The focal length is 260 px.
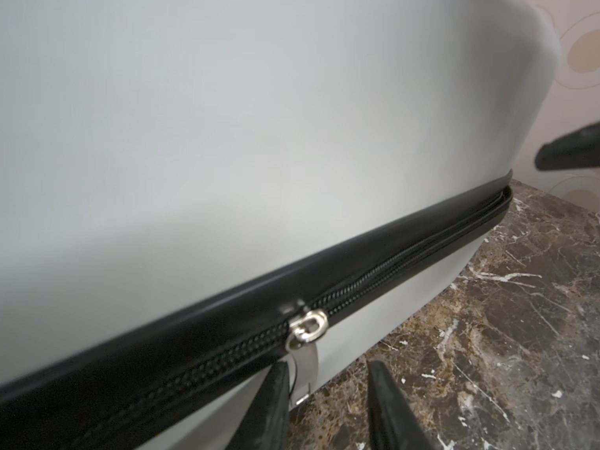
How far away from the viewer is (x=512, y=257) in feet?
0.978

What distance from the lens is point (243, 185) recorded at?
0.203 ft

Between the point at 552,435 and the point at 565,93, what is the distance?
21.65 inches

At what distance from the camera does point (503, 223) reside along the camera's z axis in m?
0.353

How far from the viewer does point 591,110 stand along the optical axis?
1.353 feet

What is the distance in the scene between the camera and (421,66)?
2.81 inches

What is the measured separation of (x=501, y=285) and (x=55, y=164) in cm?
34.0

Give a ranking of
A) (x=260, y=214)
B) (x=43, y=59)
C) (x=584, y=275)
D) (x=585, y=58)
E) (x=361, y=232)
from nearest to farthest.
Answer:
(x=43, y=59), (x=260, y=214), (x=361, y=232), (x=584, y=275), (x=585, y=58)

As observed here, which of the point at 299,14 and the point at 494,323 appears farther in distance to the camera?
the point at 494,323

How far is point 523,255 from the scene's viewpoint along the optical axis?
301 millimetres

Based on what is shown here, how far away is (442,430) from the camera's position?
0.161m

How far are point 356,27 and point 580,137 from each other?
64 mm

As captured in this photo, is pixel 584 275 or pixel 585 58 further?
pixel 585 58

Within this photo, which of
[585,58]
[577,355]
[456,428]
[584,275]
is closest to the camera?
[456,428]

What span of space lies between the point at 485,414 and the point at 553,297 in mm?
171

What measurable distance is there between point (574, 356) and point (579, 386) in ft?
0.089

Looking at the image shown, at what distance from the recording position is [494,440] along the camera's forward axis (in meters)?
0.157

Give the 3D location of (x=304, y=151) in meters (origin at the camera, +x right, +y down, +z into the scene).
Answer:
(0.001, -0.017, 0.066)

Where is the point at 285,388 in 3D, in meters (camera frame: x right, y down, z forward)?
(-0.004, 0.048, 0.084)

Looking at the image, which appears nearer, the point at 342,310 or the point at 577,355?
the point at 342,310

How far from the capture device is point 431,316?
0.749 ft

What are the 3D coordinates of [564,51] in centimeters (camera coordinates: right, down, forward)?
(47.0, -28.8, 42.0)

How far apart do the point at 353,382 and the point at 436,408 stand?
0.058 meters
